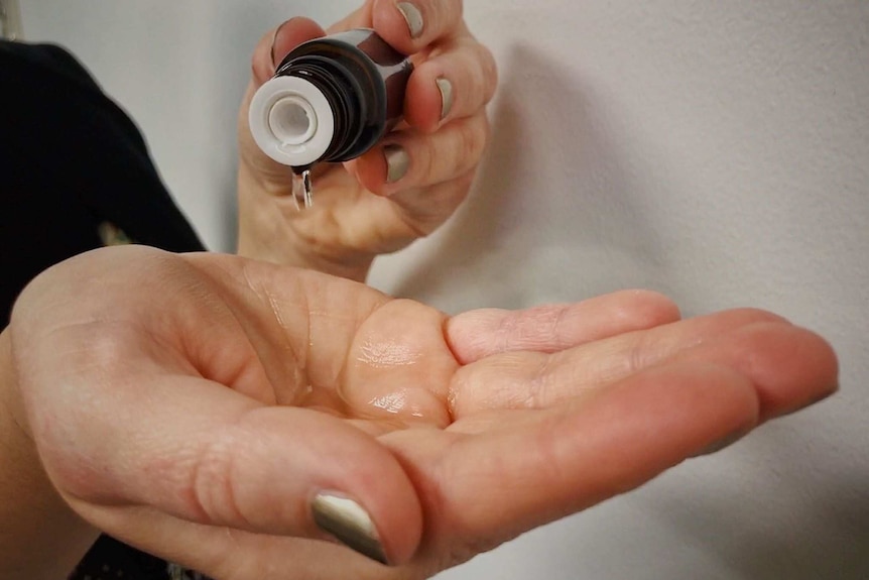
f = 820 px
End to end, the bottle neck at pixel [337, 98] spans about 22 millimetres.
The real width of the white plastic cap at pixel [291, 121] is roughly 19 millimetres.
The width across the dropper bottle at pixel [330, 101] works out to 25 millimetres.
